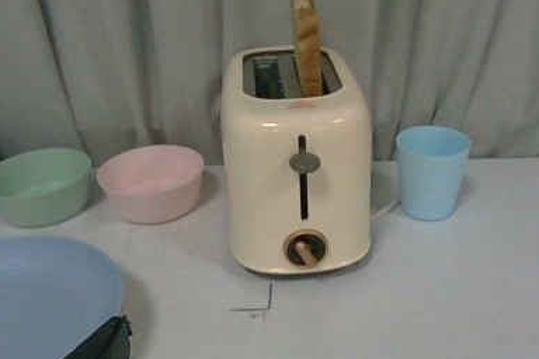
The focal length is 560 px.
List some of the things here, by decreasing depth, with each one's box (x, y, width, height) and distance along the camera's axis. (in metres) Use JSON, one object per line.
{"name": "pink bowl", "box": [97, 144, 107, 80], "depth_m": 0.683}
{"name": "light blue cup", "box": [396, 126, 76, 96], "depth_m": 0.560}
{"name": "cream toaster", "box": [220, 46, 152, 229], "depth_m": 0.431}

